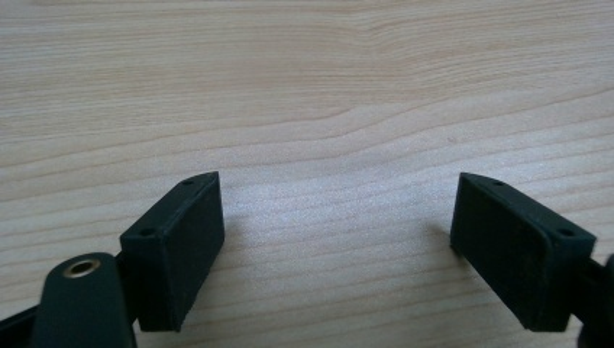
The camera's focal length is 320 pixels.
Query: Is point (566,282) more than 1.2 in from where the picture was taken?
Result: yes
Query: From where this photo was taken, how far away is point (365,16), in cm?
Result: Around 16.4 cm.
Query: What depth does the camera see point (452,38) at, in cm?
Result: Depth: 15.6 cm.
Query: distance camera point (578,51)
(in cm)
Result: That's 15.1 cm.
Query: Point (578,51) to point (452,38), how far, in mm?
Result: Around 60 mm, point to point.
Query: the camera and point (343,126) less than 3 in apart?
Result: no
